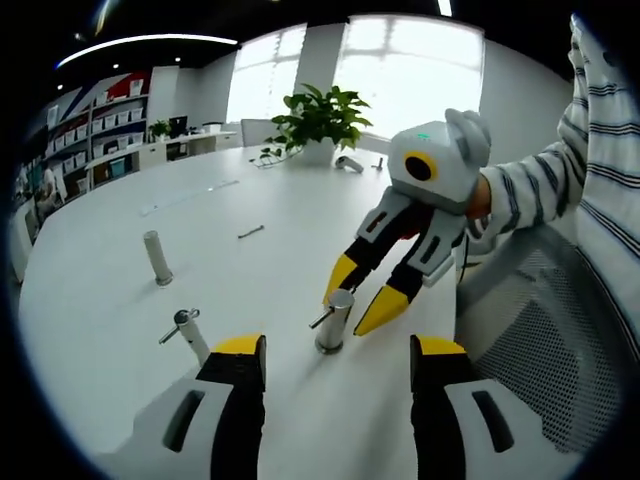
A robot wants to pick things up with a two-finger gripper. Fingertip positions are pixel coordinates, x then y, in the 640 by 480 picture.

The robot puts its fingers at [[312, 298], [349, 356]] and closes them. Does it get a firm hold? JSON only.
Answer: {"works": true}

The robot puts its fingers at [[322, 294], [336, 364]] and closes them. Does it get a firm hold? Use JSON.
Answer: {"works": true}

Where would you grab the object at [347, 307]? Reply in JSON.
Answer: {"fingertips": [[322, 304], [346, 344]]}

